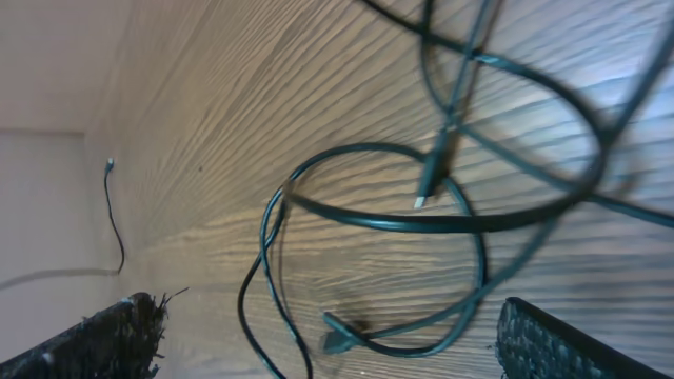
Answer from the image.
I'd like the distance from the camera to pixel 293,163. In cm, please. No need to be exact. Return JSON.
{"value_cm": 27}
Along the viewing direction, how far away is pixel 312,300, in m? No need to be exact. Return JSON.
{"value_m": 0.27}
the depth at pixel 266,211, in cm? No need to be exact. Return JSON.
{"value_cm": 27}
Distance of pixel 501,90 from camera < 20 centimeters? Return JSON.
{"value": true}
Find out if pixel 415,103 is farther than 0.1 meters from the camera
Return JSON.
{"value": true}
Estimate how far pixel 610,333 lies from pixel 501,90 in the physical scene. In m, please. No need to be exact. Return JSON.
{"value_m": 0.11}
